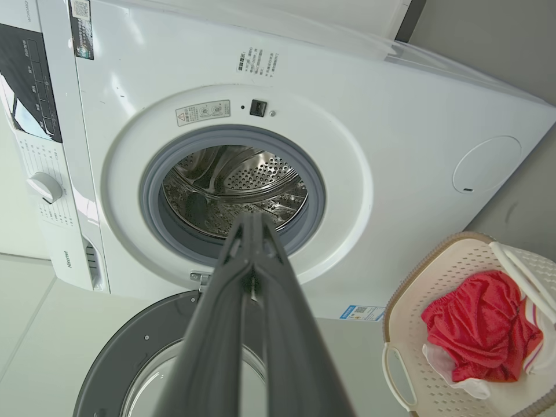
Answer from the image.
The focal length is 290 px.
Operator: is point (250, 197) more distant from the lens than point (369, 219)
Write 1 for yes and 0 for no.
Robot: 1
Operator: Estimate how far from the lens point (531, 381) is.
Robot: roughly 45.3 cm
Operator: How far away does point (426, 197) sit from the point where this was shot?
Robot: roughly 52.9 cm
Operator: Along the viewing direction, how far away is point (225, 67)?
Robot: roughly 35.5 cm
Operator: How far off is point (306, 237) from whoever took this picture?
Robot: roughly 59.2 cm
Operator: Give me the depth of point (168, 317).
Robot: roughly 57.2 cm
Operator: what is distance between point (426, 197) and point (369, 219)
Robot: roughly 10.2 cm
